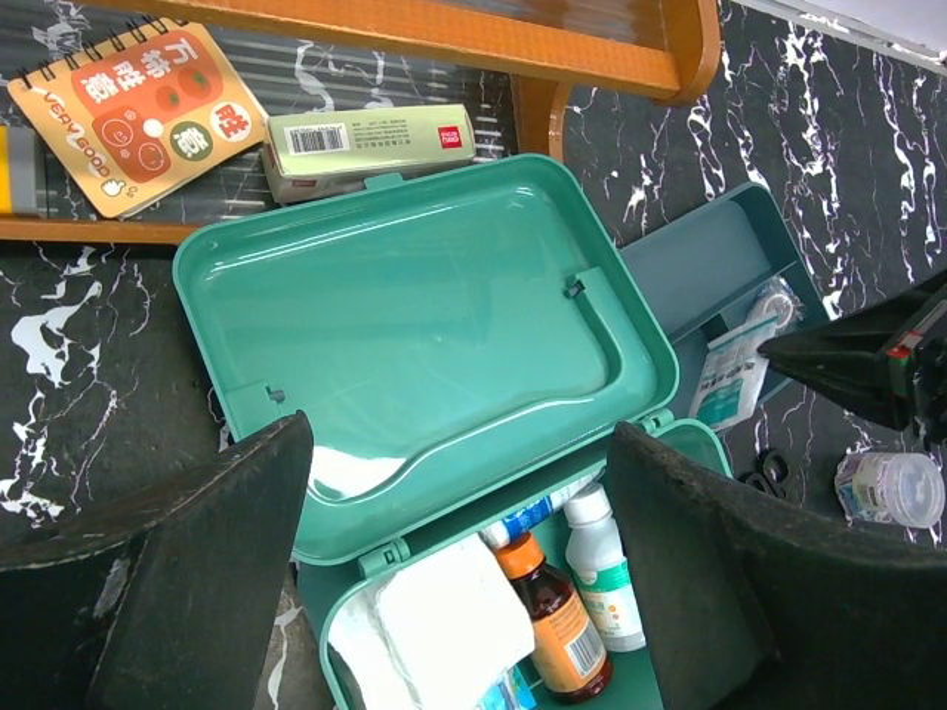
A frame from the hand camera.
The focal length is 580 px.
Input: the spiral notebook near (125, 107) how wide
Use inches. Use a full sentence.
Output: From the image, the width of the spiral notebook near (125, 107) is estimated at 4.2in.
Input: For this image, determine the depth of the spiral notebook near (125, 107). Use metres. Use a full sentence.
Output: Looking through the camera, the spiral notebook near (125, 107) is about 0.307m away.
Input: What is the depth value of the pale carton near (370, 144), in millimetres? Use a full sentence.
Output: The range from the camera to the pale carton near (370, 144) is 314mm.
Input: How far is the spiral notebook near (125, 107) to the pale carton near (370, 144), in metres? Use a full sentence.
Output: The distance of the spiral notebook near (125, 107) from the pale carton near (370, 144) is about 0.133m.
